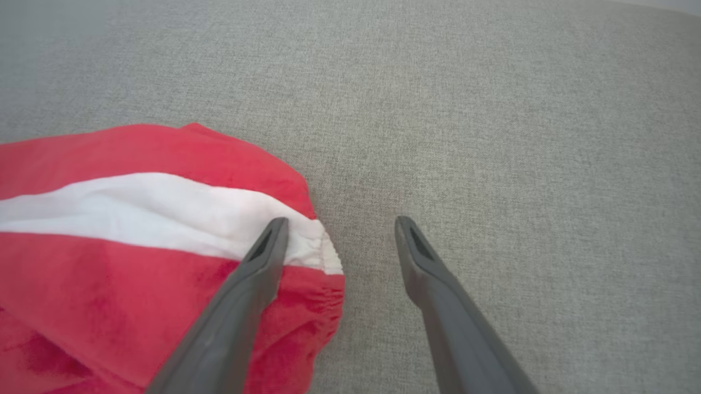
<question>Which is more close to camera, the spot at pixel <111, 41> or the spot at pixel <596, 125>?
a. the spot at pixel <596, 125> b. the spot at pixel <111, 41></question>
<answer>a</answer>
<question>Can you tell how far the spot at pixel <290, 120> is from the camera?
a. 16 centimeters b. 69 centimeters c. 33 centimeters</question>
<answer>a</answer>
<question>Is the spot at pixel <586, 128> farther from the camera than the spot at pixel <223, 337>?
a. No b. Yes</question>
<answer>b</answer>
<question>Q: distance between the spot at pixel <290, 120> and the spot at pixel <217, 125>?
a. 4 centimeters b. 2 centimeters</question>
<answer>a</answer>
